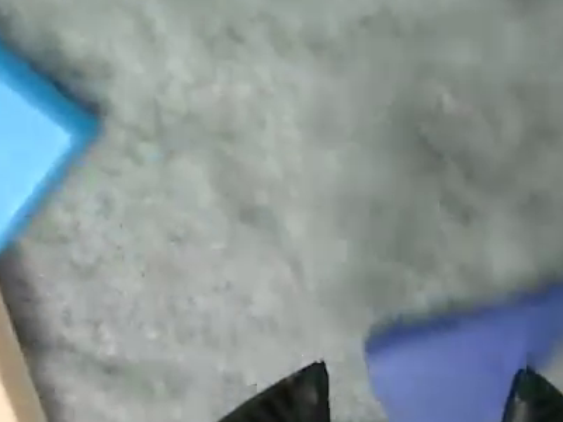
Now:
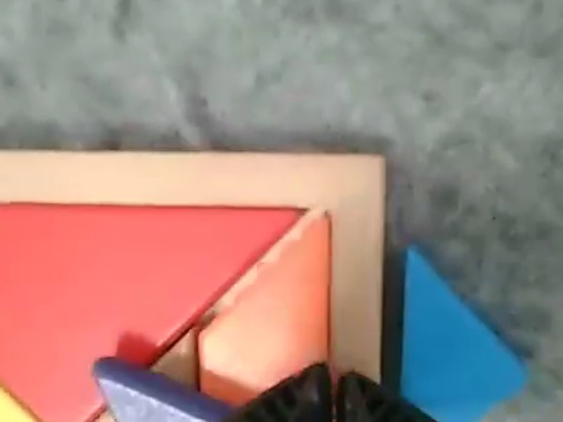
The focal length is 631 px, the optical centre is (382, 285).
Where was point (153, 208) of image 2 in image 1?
out of view
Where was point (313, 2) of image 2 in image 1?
out of view
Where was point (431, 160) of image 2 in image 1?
out of view
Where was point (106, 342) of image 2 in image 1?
out of view
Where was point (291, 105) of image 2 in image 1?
out of view
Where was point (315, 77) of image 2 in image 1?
out of view
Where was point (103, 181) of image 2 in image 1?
out of view
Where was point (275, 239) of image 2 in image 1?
out of view
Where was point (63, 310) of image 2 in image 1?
out of view
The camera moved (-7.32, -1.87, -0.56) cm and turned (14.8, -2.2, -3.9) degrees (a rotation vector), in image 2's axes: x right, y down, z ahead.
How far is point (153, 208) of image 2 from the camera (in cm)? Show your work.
Same point in image 1: out of view, so can't triangulate
Estimated depth ≈ 11.7 cm
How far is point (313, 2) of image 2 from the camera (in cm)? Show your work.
Same point in image 1: out of view, so can't triangulate
Estimated depth ≈ 11.7 cm
